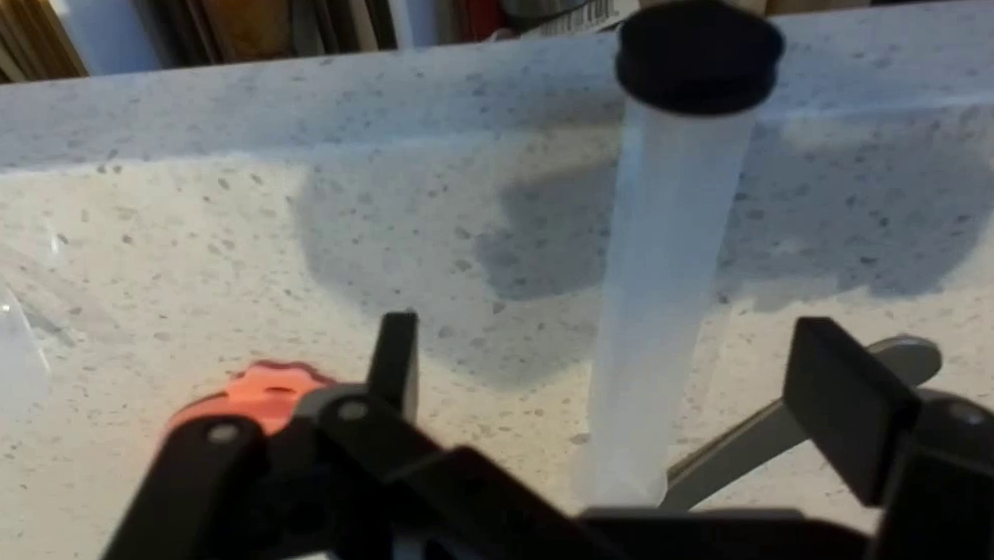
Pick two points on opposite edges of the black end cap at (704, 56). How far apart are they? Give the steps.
True span ≈ 2.6 cm
Endpoints: (620, 48), (777, 64)
Apparent span = √((777 − 620)² + (64 − 48)²) = 158 px
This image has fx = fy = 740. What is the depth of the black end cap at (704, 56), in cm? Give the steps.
Depth = focal length × true span ÷ apparent span = 740 × 2.6 ÷ 158 = 12.2 cm
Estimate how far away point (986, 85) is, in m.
0.148
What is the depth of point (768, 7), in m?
0.253
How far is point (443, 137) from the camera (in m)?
0.156
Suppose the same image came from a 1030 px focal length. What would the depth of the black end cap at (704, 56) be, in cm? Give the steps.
Depth = focal length × true span ÷ apparent span = 1030 × 2.6 ÷ 158 = 16.9 cm
